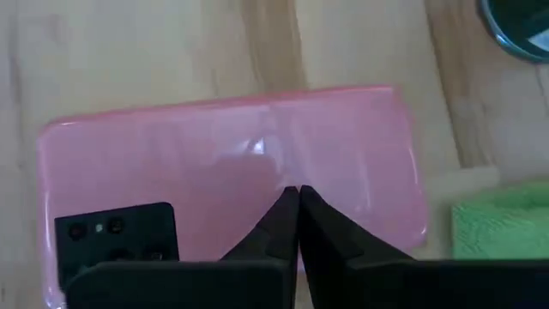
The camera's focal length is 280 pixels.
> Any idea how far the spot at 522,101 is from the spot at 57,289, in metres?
I get 0.203 m.
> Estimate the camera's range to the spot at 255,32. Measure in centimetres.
The depth is 11.1 cm.
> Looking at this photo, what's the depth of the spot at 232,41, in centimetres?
Approximately 11.0 cm.
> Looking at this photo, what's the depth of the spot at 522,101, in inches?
Estimated at 5.0 in.
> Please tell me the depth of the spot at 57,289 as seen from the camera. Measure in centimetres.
Looks like 9.1 cm.
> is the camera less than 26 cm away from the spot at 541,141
Yep.
